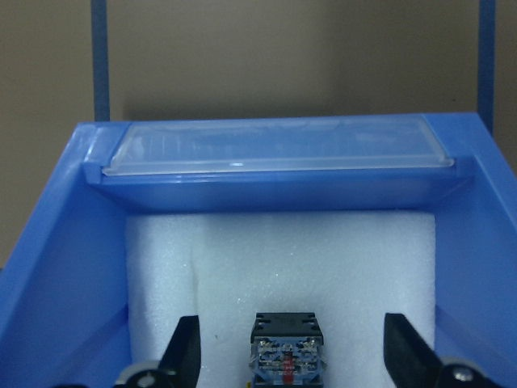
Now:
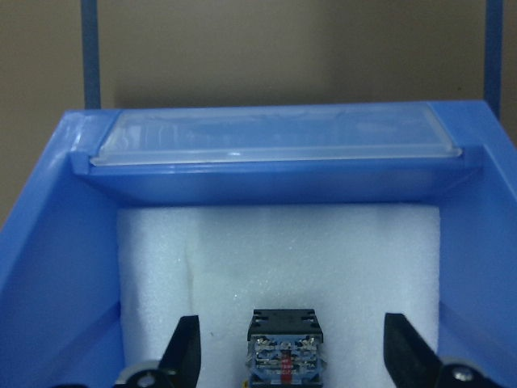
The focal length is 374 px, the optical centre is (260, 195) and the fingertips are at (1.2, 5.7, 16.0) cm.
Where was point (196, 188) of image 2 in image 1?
[202, 197]
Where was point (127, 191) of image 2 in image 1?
[135, 199]
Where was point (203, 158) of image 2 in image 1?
[208, 168]
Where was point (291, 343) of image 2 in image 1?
[292, 345]
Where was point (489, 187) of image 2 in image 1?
[480, 196]
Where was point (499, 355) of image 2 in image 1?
[491, 356]
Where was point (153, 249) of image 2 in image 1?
[159, 254]
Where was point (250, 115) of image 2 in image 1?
[252, 126]
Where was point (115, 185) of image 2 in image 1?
[125, 194]
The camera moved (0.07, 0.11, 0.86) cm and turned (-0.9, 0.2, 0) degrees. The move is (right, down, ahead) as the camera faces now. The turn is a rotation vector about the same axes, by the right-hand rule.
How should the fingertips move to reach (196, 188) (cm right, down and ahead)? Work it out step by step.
Match in image 1: (202, 197)
Lens distortion: small
Without the rotation = (202, 197) rotated by (0.9, -0.2, 0) degrees = (201, 191)
Shift in x = 201 - 196 = 5 px, too small to triangulate
Estimated depth ≈ 17.9 cm
Right of the camera = (x - centre x) × depth / focal length = (196 - 260) × 17.9 / 374 = -3.1 cm
Down from the camera = (y - centre y) × depth / focal length = (188 - 195) × 17.9 / 374 = -0.3 cm
From the fingertips = (right, down, depth) - fingertips = (-3.1, -0.3, 17.9) - (1.2, 5.7, 16.0) = (-4.3, -6.0, 1.9) cm
If I closed now, would that point be between the fingertips? no
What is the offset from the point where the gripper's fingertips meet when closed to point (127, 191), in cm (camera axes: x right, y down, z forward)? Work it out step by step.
Match in image 1: (135, 199)
Lens distortion: small
Without the rotation = (135, 199) rotated by (0.9, -0.2, 0) degrees = (134, 193)
Shift in x = 134 - 127 = 7 px, too small to triangulate
Estimated depth ≈ 18.2 cm
Right of the camera = (x - centre x) × depth / focal length = (127 - 260) × 18.2 / 374 = -6.5 cm
Down from the camera = (y - centre y) × depth / focal length = (191 - 195) × 18.2 / 374 = -0.2 cm
From the fingertips = (right, down, depth) - fingertips = (-6.5, -0.2, 18.2) - (1.2, 5.7, 16.0) = (-7.7, -5.9, 2.2) cm
If I closed now, would that point be between the fingertips? no
